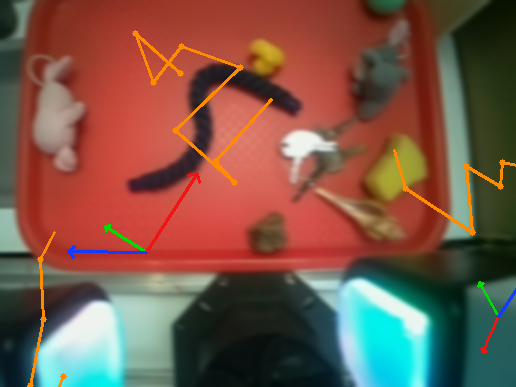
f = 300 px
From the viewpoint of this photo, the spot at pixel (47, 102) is 10 inches away.
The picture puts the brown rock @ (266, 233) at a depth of 11 inches.
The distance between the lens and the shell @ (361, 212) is 11 inches.
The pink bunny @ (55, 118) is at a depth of 10 inches.
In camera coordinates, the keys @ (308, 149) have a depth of 11 inches.
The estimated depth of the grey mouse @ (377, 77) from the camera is 10 inches.
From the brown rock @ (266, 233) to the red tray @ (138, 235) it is 5 inches.
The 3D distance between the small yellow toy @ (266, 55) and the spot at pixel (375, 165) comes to 6 inches.
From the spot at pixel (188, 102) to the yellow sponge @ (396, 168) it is 8 inches.
